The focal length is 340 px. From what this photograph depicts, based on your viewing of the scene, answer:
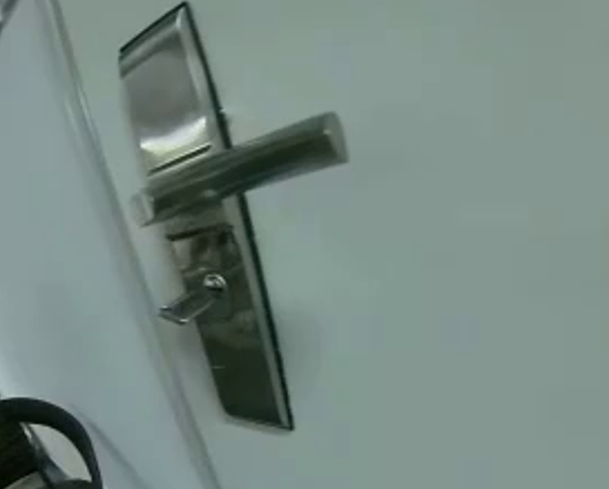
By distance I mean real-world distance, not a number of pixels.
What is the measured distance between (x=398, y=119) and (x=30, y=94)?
0.564 meters

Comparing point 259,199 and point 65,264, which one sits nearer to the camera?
point 259,199

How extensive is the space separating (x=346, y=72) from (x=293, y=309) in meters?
0.149

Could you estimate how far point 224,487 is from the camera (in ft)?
1.072

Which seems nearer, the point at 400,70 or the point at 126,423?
the point at 400,70

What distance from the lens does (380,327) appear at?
211 millimetres

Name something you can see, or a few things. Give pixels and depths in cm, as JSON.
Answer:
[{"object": "lock plate", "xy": [248, 347], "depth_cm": 24.5}, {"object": "lever handle", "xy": [253, 152], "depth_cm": 14.8}]

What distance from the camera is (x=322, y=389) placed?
0.238 m

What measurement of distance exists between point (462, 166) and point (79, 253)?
533mm

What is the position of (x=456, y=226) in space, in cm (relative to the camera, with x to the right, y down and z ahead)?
(8.0, -1.2, 18.3)

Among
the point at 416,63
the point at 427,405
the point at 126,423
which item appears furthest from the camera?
the point at 126,423

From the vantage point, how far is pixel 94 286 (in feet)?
1.551

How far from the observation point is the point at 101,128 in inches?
10.43

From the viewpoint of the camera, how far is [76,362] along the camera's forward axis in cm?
60.4

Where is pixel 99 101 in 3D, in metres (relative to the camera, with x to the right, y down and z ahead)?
(-0.165, -0.134, 0.258)

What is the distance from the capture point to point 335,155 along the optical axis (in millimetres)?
138

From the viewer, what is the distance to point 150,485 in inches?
23.57

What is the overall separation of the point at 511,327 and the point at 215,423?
0.905 ft
